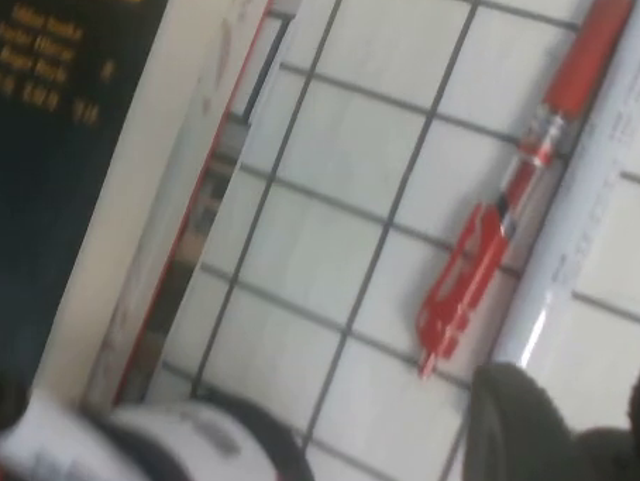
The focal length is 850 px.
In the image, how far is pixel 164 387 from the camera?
0.322 m

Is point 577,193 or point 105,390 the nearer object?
point 577,193

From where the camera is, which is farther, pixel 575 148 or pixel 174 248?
pixel 174 248

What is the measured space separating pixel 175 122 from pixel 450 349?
0.401 ft

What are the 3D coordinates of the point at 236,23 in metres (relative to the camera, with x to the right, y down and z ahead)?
(-0.030, -0.078, 0.309)

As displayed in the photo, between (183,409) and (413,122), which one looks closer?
(183,409)

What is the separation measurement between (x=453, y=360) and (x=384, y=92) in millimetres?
98

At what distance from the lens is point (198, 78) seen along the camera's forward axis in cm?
30.2

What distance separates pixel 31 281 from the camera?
0.907ft

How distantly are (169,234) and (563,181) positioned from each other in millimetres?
139

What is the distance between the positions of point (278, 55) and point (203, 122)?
3.9 centimetres

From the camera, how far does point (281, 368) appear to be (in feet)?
1.009

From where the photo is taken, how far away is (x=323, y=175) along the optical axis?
31.1 cm

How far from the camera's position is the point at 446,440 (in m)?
0.286

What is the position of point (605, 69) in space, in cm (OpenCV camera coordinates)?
(8.9, -5.4, 28.0)

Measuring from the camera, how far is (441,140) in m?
0.299

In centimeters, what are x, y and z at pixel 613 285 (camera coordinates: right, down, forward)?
(9.1, 1.4, 27.5)

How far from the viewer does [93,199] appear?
10.70 inches

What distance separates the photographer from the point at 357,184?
1.007 ft

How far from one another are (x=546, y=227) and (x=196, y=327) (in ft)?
0.431

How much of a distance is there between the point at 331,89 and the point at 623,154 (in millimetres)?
102
